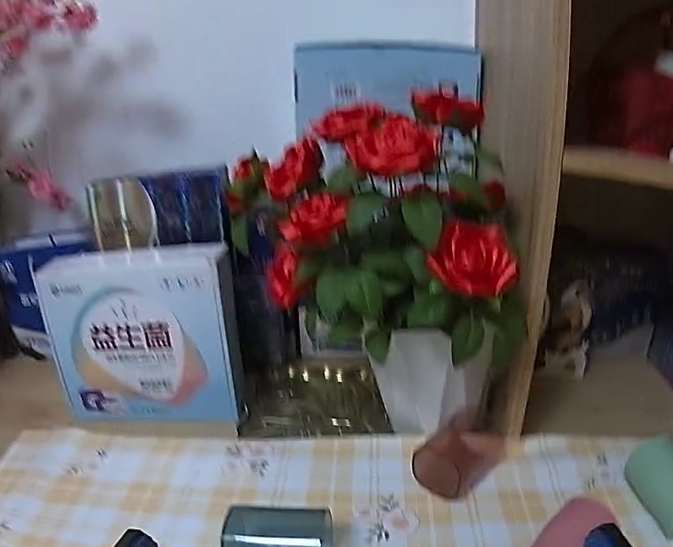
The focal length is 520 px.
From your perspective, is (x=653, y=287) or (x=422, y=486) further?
(x=653, y=287)

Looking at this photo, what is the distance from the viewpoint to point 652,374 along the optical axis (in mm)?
789

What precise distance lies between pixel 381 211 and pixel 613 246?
56.0 centimetres

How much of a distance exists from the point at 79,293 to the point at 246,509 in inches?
15.42

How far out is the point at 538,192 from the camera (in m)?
0.489

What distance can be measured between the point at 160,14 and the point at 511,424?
0.840 metres

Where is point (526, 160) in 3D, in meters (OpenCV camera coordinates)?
(0.199, -0.128, 0.526)

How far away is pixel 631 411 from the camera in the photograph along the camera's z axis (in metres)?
0.686

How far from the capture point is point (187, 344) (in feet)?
2.167

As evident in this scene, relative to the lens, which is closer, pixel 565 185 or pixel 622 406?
pixel 622 406

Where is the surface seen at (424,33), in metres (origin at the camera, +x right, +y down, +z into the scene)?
(0.133, -0.396, 0.776)

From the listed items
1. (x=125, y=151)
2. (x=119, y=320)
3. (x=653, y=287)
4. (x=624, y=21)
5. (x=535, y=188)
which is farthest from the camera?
(x=125, y=151)

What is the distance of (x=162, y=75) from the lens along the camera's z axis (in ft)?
2.707

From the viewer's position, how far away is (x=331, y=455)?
583 millimetres

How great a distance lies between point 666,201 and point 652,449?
0.529m

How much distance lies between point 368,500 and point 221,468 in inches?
7.01

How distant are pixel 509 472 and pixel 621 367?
0.412m

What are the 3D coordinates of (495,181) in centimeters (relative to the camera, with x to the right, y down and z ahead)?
(17.7, -10.9, 56.8)

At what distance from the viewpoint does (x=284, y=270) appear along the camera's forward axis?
21.54 inches

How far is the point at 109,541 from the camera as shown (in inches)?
17.74

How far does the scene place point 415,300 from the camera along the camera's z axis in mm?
484

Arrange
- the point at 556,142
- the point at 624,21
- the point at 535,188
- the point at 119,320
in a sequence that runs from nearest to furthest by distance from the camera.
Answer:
the point at 556,142 < the point at 535,188 < the point at 119,320 < the point at 624,21
